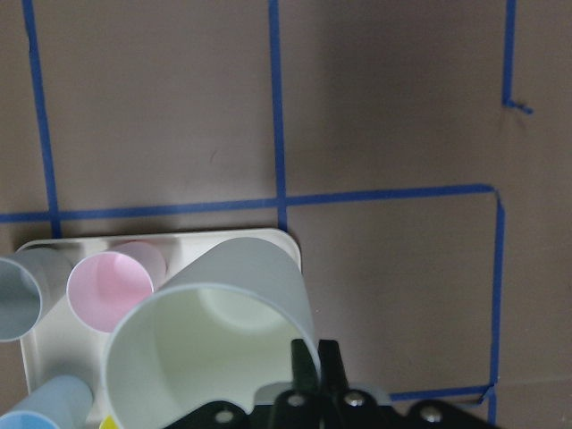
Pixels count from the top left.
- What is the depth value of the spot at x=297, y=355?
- Approx. 14.5 cm.
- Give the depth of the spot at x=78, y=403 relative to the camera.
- Approx. 42.1 cm.
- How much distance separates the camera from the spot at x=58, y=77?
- Approx. 41.6 cm.
